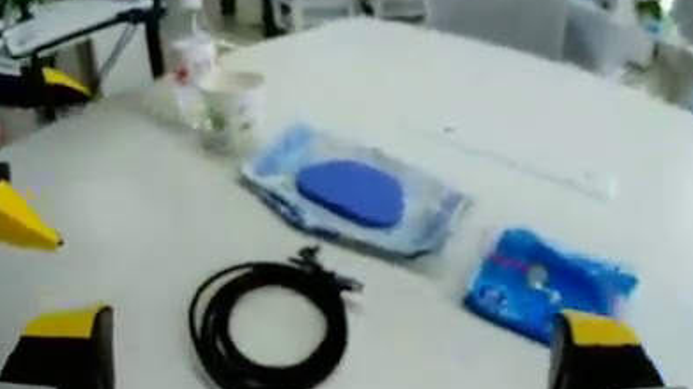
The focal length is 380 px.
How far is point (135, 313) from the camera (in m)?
0.234
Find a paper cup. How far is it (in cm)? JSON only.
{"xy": [232, 94], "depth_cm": 38.1}
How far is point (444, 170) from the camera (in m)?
0.406
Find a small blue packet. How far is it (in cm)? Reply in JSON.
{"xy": [527, 280], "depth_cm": 24.9}
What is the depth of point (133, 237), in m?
0.303
